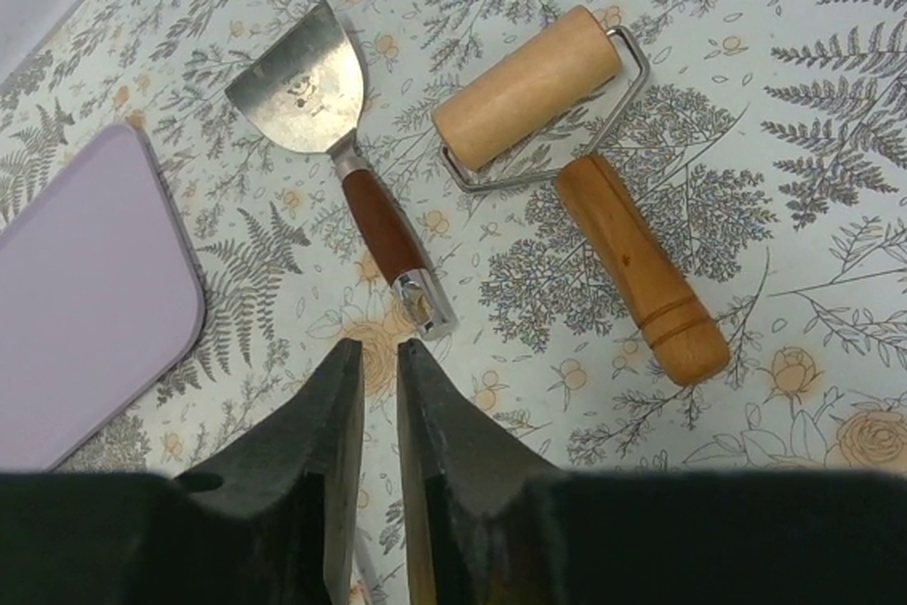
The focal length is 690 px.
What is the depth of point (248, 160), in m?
0.484
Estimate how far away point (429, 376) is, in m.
0.120
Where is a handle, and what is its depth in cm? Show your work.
Pixel: (683, 338)
Edges: (577, 161), (707, 377)
Size in pixels = √((707 − 577)² + (377 − 161)²) = 252 px
Physical size ≈ 11.4 cm
Depth = focal length × physical size ÷ size in pixels = 690 × 11.4 ÷ 252 = 31.2 cm
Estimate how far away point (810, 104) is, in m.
0.313
